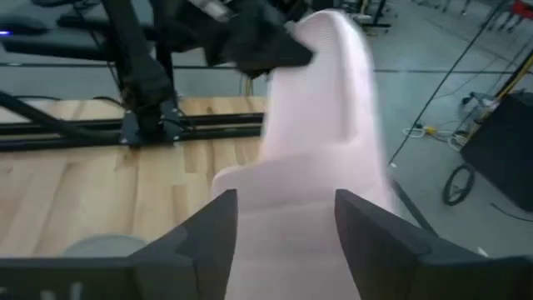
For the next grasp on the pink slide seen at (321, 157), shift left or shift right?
right
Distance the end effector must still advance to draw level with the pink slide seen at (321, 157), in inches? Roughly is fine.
1 inch
